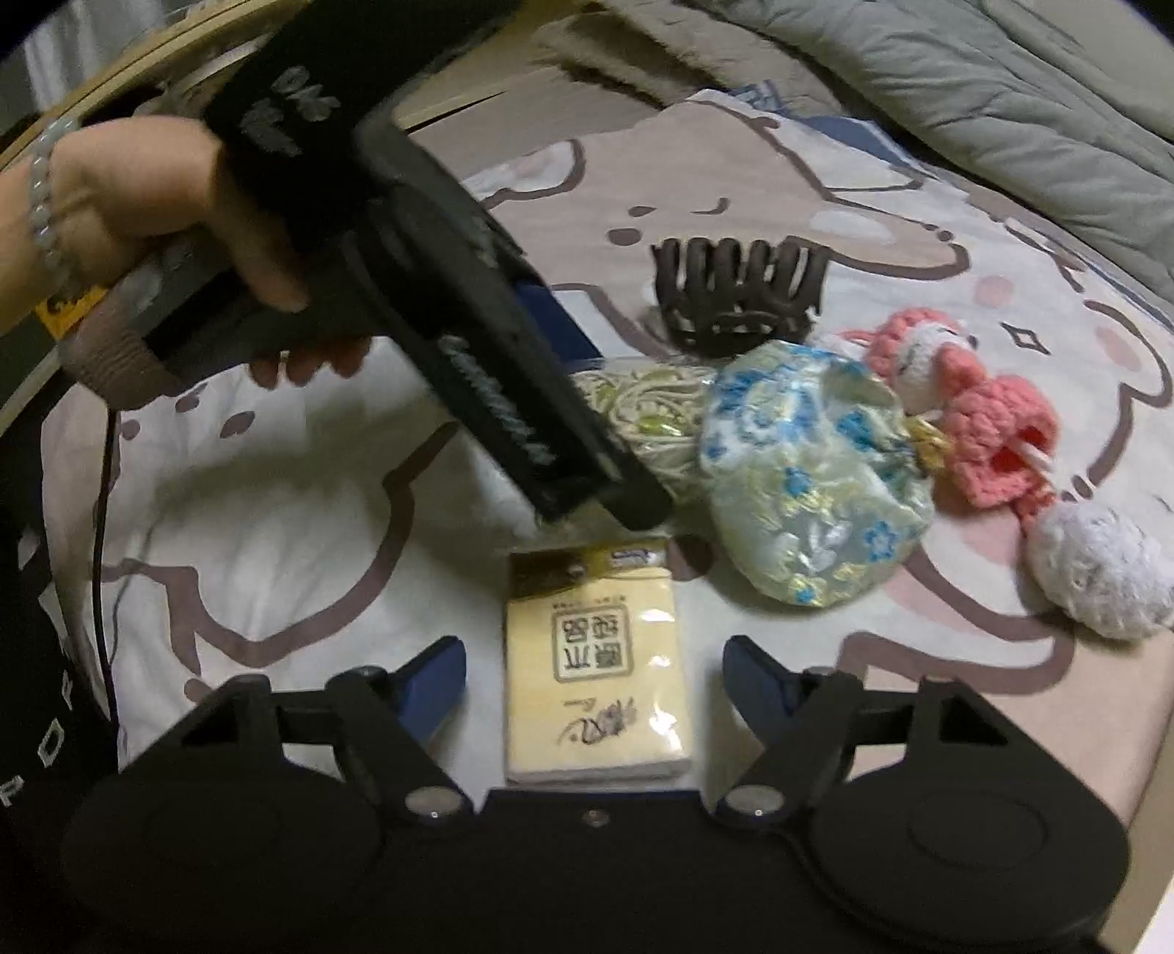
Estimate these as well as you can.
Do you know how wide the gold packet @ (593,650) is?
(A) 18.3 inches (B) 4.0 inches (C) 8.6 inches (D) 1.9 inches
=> D
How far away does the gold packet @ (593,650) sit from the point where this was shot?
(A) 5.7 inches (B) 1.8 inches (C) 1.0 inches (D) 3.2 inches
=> A
